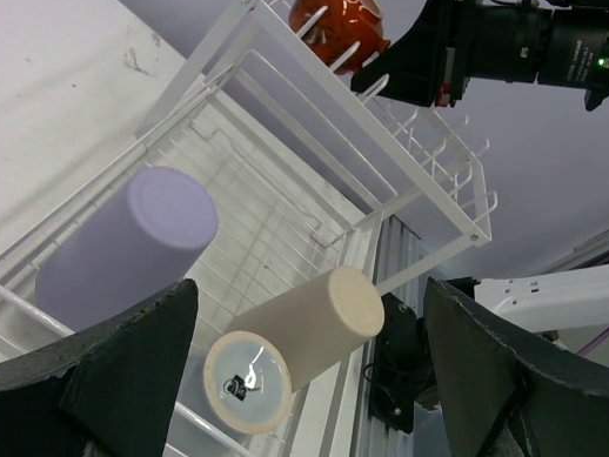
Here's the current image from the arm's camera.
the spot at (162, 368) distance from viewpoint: 12 cm
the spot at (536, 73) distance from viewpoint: 34 cm
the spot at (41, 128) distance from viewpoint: 46 cm
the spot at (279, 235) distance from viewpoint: 61 cm
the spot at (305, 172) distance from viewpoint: 74 cm
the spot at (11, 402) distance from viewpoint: 7 cm
